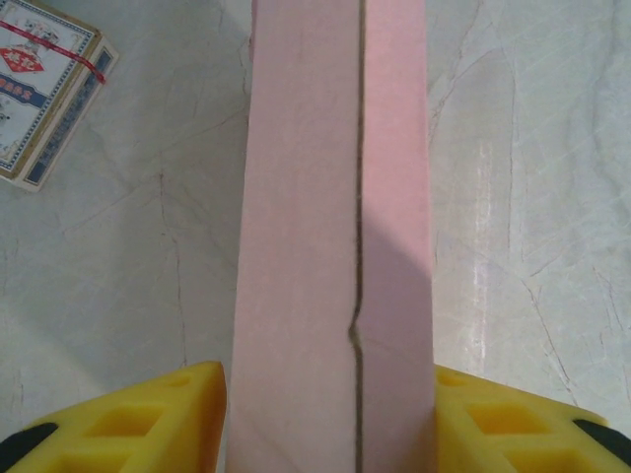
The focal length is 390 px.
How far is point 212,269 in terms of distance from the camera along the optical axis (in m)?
0.197

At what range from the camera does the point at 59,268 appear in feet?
0.642

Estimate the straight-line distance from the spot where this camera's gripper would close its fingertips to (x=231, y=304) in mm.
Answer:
109

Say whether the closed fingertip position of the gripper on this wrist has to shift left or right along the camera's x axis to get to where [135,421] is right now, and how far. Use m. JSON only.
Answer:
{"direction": "left", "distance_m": 0.033}

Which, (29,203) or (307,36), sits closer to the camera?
(307,36)

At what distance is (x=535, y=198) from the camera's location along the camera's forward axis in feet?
0.673

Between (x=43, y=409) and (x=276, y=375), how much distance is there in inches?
7.02

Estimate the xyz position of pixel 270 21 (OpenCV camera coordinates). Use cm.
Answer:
(-0.9, -4.8, 8.6)

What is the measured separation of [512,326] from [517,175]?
0.080 m

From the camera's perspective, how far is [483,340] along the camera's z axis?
0.635ft

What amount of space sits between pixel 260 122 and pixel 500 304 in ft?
0.550

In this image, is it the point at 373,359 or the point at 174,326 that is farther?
the point at 174,326

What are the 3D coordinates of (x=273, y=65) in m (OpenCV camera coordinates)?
(-0.008, -0.037, 0.083)

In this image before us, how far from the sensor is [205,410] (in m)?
0.078

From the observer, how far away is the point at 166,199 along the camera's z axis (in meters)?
0.202

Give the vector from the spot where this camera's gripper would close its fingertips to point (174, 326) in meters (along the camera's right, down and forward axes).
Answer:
(-0.068, 0.009, 0.099)

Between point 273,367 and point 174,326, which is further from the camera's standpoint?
point 174,326

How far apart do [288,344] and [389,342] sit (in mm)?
18

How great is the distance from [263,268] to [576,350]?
19.3cm

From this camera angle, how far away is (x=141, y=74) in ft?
0.696

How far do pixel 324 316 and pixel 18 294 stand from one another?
0.196 meters

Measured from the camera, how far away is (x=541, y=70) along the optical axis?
0.216 m

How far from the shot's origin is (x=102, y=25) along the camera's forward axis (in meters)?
0.216

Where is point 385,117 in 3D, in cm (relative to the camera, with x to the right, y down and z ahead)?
(1.5, -2.3, 7.4)

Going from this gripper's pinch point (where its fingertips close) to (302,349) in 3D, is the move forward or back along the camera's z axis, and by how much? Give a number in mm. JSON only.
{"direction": "back", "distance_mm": 24}
